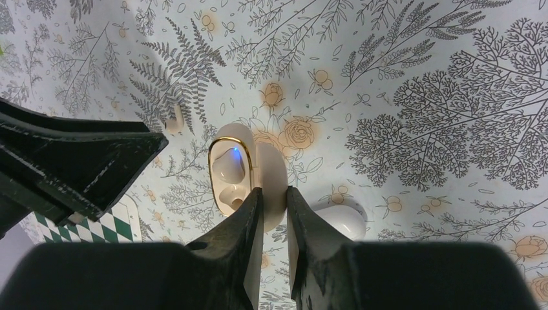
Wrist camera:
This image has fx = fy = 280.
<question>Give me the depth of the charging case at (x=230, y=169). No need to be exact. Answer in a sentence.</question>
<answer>The camera sees the charging case at (x=230, y=169) at a depth of 142 millimeters.</answer>
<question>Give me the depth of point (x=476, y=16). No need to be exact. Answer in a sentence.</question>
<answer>The camera sees point (x=476, y=16) at a depth of 159 millimeters.</answer>
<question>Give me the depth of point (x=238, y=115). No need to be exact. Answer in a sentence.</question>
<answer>The camera sees point (x=238, y=115) at a depth of 259 millimeters.</answer>
